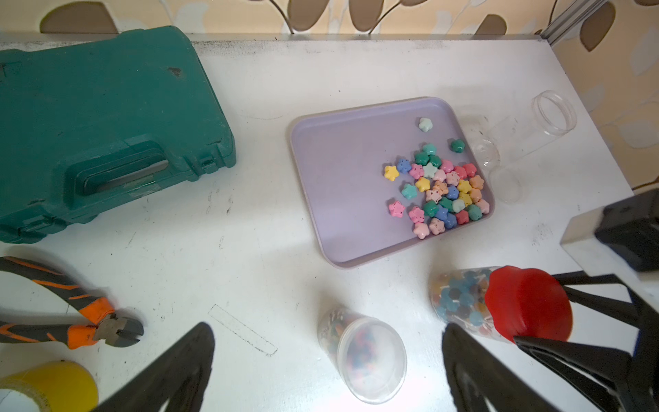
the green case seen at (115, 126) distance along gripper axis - 19.8 cm
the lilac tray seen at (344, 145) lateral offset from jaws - right 2.5 cm
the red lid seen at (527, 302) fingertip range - 20.6 cm
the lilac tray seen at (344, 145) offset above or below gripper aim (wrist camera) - up 0.3 cm
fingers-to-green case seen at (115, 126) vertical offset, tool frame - up 4.7 cm
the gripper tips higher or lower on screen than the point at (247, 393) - higher
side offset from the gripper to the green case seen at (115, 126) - left 23.3 cm
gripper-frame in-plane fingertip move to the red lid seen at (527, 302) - right 17.4 cm, down 7.4 cm
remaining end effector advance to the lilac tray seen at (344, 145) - 30.4 cm
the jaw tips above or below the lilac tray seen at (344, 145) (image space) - below
